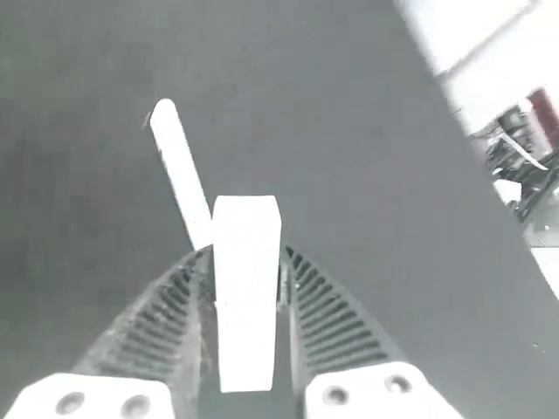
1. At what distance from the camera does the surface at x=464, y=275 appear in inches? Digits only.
12.4
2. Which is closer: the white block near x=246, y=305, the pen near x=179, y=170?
white block
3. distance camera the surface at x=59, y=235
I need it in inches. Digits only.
8.3
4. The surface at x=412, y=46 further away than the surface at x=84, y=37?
yes
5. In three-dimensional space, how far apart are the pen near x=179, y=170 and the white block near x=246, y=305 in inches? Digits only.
5.2
